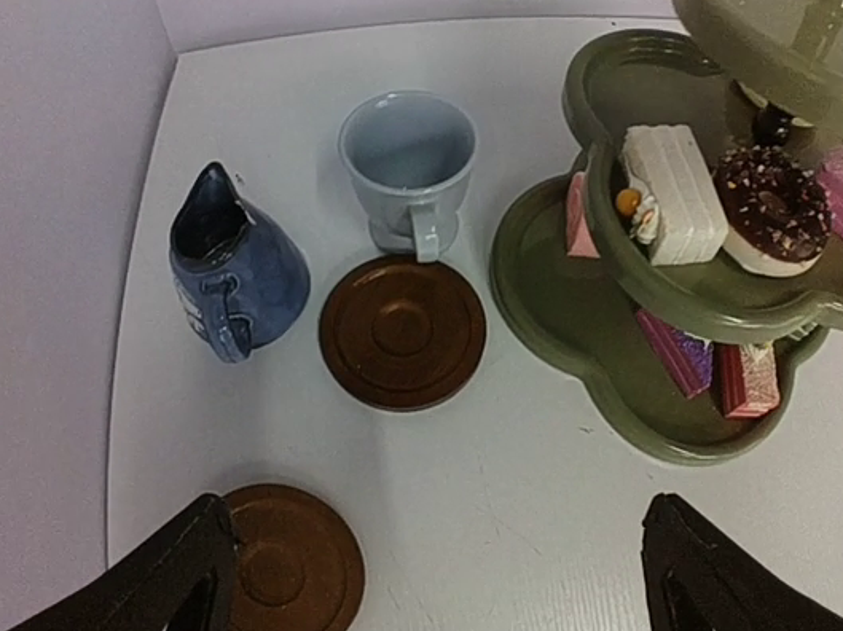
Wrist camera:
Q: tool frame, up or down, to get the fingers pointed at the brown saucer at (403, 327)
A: down
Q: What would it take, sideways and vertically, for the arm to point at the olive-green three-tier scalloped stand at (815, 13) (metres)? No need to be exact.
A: right by 0.15; up by 0.10
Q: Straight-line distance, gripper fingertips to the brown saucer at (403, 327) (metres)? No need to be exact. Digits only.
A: 0.26
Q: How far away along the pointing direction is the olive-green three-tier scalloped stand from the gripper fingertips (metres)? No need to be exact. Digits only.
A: 0.13
